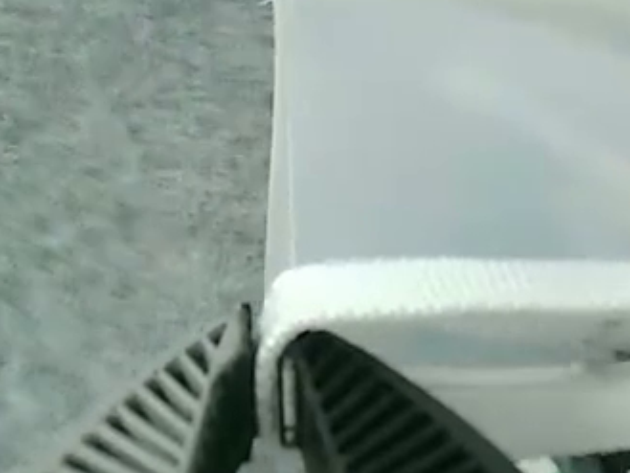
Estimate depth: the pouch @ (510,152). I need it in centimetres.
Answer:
Somewhere near 22.9 cm.
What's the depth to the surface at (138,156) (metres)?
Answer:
Its depth is about 0.252 m.
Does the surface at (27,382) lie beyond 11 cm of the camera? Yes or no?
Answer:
Yes
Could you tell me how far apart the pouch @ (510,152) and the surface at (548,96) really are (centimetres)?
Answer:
Just about 2.2 cm.
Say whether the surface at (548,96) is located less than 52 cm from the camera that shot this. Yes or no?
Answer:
Yes
